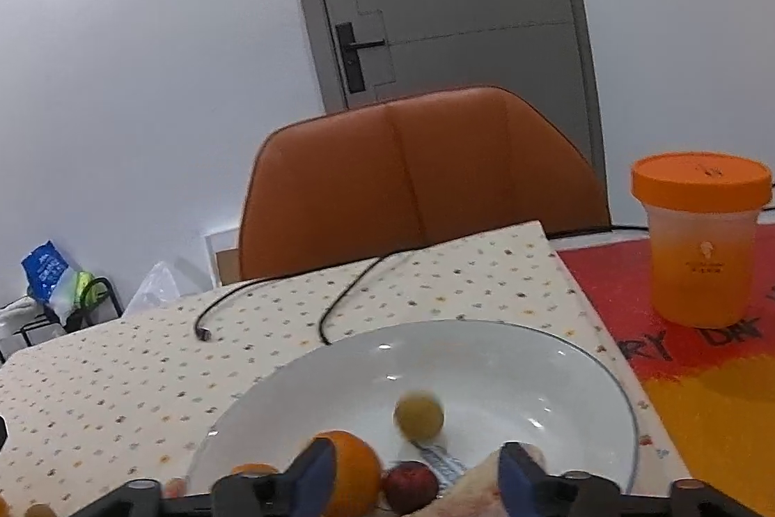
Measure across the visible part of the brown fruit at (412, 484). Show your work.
Physical span ≈ 2.3 cm
Edge pixels: (384, 497), (433, 475)
Span in the image = √((433 − 384)² + (497 − 475)²) = 54 px
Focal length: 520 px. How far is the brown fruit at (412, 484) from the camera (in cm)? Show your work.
Depth = focal length × physical span ÷ span in the image = 520 × 2.3 ÷ 54 = 22.1 cm
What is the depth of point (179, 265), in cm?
171.4
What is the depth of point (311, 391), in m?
0.286
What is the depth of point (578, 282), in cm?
40.9
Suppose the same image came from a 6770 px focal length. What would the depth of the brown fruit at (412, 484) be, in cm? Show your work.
Depth = focal length × physical span ÷ span in the image = 6770 × 2.3 ÷ 54 = 288.4 cm
